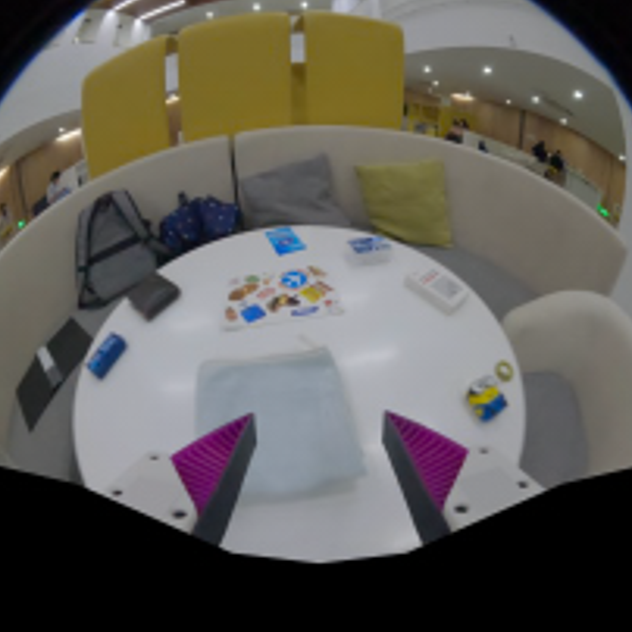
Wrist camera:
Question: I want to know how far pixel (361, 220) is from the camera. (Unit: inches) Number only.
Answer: 50.1

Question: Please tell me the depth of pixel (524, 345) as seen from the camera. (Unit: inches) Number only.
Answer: 21.4

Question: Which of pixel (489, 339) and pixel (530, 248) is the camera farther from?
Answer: pixel (530, 248)

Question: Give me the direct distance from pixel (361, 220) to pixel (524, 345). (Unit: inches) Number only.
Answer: 37.8

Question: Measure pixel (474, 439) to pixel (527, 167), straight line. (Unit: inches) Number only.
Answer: 261.9

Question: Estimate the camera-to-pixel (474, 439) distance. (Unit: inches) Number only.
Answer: 11.7

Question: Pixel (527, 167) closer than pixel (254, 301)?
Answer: No.

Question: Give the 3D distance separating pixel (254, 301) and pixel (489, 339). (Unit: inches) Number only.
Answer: 17.3

